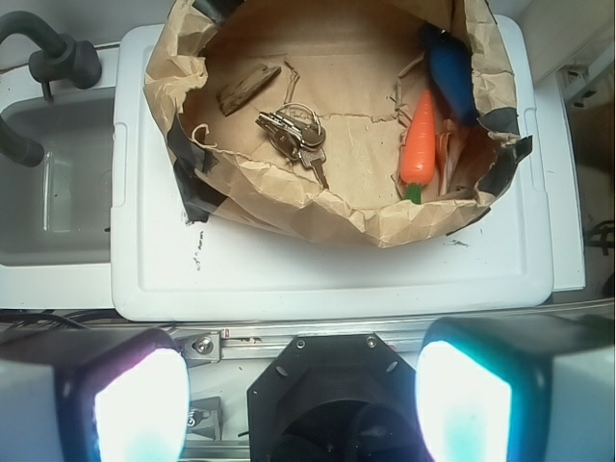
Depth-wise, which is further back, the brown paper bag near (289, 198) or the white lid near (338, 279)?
the white lid
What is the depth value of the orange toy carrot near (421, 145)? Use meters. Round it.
0.27 meters
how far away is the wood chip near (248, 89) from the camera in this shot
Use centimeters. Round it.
30 centimeters
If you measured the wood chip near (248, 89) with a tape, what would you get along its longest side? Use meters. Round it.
0.07 meters
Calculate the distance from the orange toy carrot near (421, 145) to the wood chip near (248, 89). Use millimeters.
168 millimeters
